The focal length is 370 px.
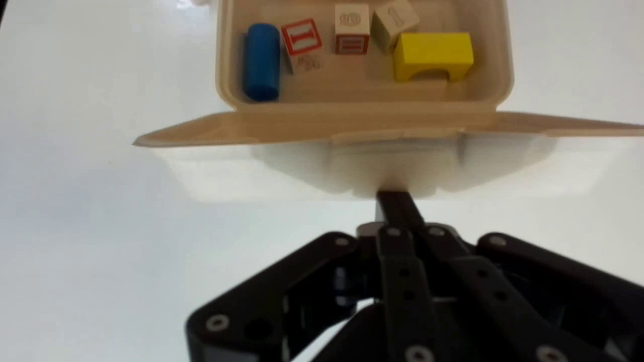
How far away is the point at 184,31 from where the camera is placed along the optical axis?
1.172 ft

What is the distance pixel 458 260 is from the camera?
0.341 feet

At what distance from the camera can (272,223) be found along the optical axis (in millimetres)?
310

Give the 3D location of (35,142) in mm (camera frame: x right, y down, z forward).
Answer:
(-257, -36, 329)

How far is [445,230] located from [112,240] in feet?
0.928

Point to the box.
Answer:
(347, 88)

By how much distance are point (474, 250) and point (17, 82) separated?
0.418 meters

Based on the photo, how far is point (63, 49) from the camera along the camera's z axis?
353 mm

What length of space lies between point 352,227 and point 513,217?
0.440ft

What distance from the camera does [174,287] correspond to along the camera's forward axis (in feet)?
0.976

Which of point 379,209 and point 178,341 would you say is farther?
point 379,209

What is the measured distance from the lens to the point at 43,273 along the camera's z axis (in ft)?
0.987

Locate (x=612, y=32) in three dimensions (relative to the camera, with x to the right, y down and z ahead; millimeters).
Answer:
(274, -143, 352)

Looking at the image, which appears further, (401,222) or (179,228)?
(179,228)

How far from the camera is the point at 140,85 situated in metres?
0.343

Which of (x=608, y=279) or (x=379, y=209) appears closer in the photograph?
(x=608, y=279)

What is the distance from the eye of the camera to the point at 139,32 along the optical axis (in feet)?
1.172

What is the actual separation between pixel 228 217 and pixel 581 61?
352 mm
